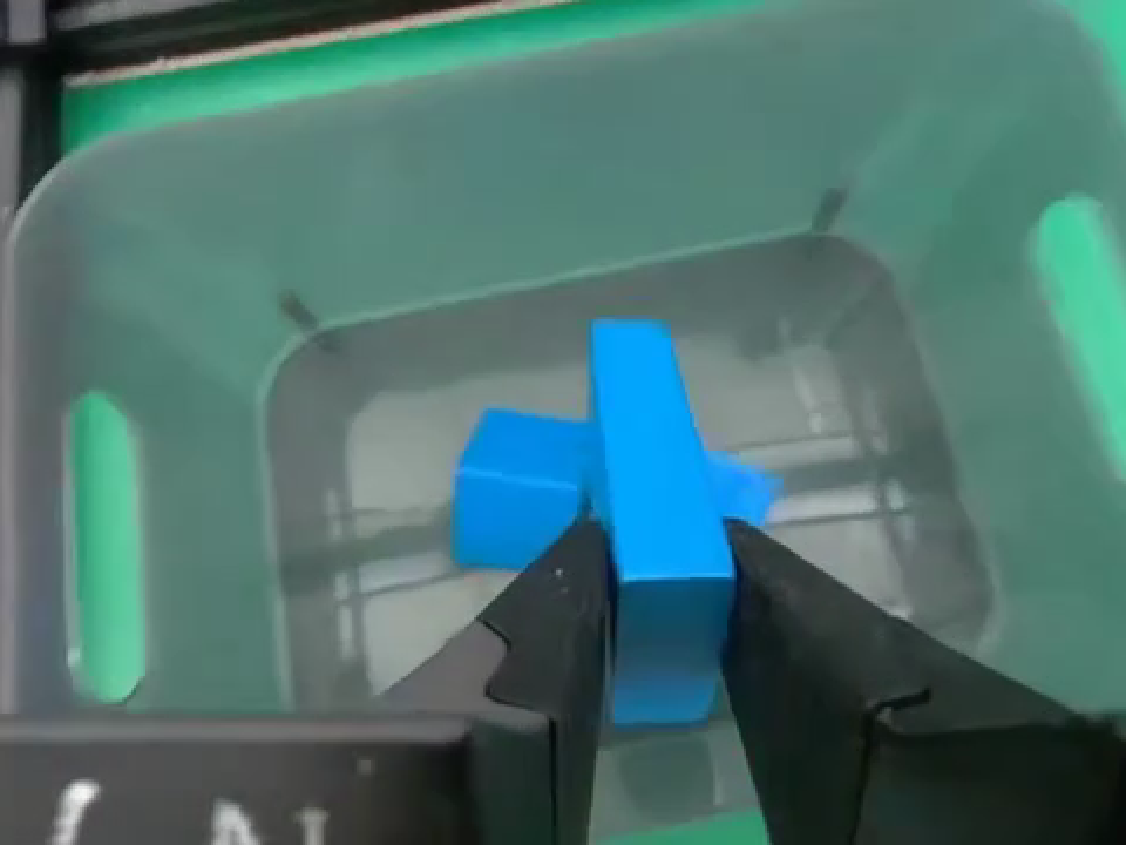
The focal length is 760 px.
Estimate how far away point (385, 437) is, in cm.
20.6
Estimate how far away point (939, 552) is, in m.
0.19
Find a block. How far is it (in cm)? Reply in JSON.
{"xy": [667, 543], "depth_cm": 9.1}
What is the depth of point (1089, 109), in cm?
13.1
